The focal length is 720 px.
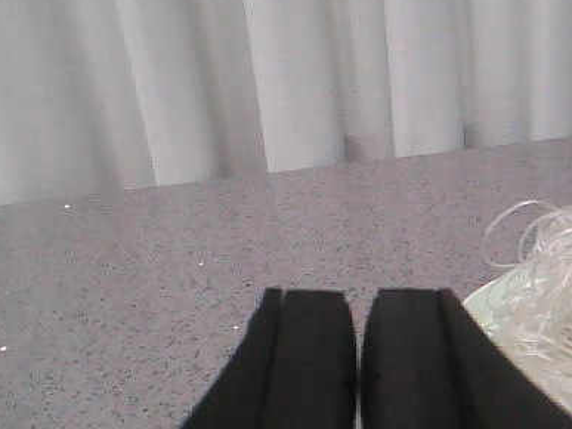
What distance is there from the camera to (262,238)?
60.3 centimetres

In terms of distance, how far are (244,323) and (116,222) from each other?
24.5 cm

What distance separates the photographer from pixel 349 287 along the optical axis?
0.51 metres

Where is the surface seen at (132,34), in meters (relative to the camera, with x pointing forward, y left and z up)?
(0.691, 0.143, 0.169)

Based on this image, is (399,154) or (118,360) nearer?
(118,360)

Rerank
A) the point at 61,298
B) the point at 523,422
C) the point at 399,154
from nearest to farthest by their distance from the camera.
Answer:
the point at 523,422
the point at 61,298
the point at 399,154

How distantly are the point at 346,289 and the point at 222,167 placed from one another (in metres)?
0.30

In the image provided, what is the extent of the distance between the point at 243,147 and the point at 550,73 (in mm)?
322

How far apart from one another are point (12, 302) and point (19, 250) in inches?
3.95

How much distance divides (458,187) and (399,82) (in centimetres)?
12.7

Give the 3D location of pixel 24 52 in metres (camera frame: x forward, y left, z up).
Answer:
(0.732, 0.253, 0.158)

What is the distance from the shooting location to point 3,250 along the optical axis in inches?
26.53

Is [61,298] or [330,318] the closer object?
[330,318]

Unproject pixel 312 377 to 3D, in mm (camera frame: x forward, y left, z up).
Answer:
(92, -3, -20)

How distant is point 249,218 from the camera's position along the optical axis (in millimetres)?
648

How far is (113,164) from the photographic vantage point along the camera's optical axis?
0.79 metres

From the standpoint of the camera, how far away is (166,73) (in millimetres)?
713

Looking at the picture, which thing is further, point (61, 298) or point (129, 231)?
point (129, 231)

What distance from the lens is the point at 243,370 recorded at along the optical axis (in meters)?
0.09

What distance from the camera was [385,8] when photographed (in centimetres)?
66.8

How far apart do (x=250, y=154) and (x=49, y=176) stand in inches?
8.23

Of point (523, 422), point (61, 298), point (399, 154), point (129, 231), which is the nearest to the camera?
point (523, 422)

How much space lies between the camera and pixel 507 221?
0.56m
